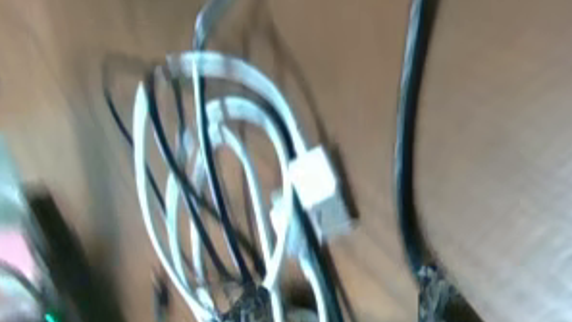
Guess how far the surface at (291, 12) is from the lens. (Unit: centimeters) 21 centimeters.
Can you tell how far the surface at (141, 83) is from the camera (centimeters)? About 34 centimeters.
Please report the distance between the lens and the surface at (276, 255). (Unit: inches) That's 10 inches.
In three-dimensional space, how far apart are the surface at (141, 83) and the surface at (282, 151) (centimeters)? Just about 14 centimeters.
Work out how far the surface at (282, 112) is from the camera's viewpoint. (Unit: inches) I'd estimate 9 inches.
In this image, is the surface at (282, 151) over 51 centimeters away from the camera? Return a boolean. false
